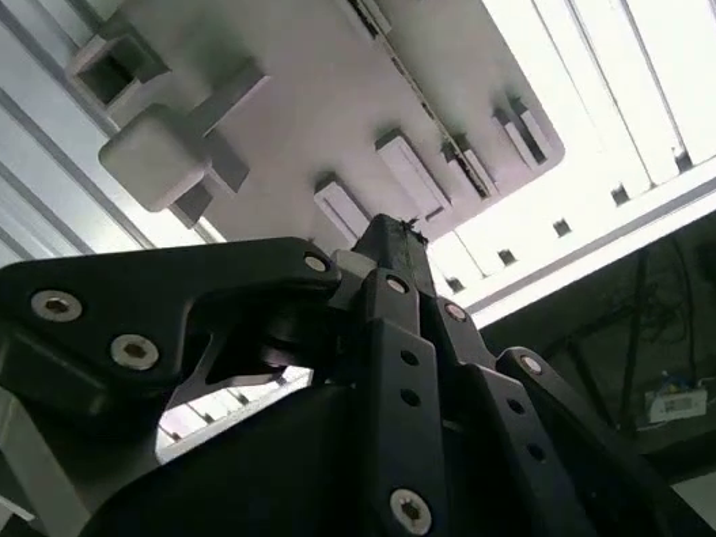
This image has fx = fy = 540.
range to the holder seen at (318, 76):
11.9 inches
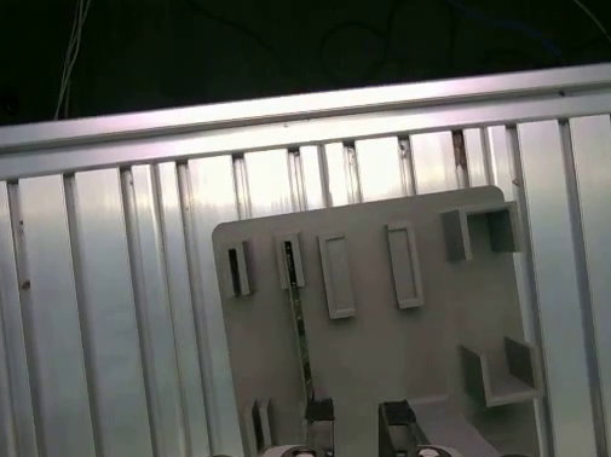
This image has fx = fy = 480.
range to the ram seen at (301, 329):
13.0 inches
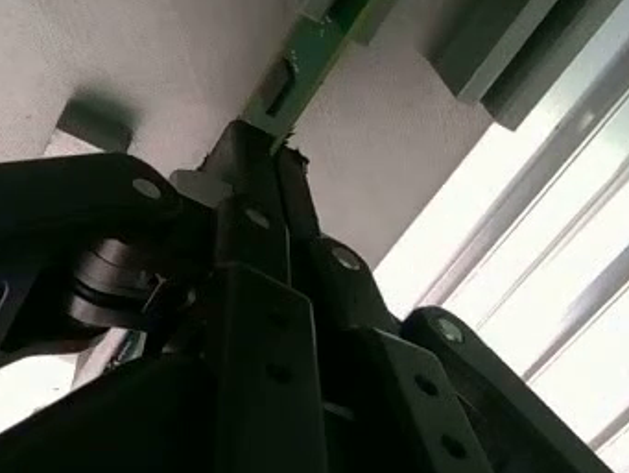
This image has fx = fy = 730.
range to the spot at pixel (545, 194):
7.9 inches
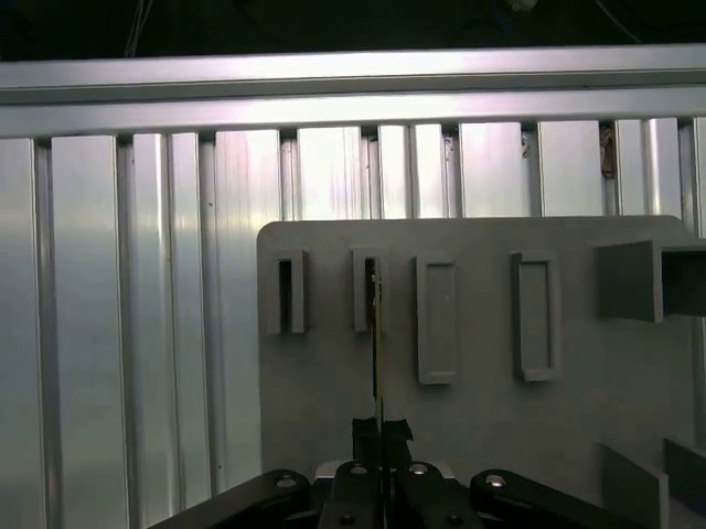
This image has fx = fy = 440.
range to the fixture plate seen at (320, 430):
8.0 inches
